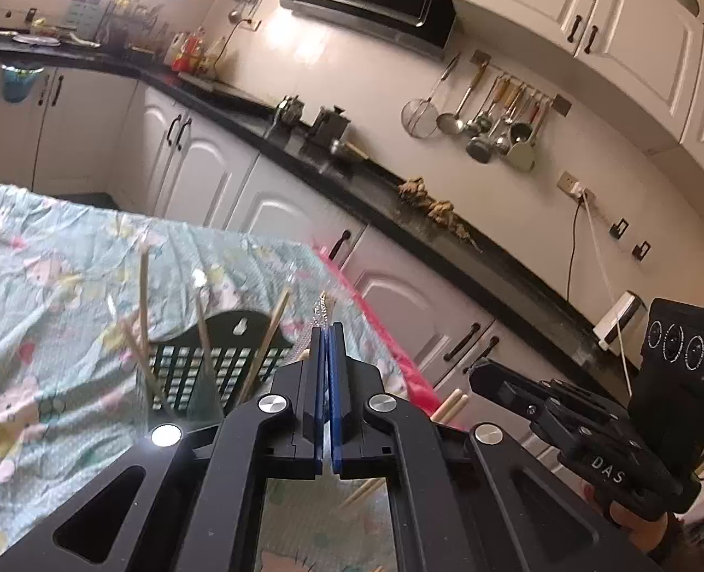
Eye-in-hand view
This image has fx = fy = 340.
Locate the dark green slotted utensil basket with one point. (207, 365)
Please report the distance between the lens and the black counter near (410, 226). About 0.817 m
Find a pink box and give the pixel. Can't see any pink box
